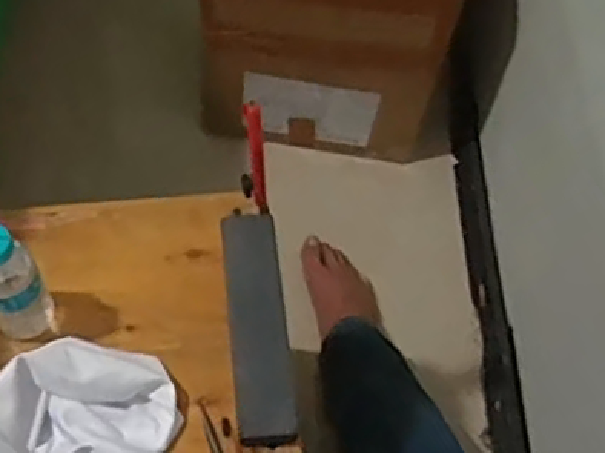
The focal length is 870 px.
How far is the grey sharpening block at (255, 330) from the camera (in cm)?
74.7
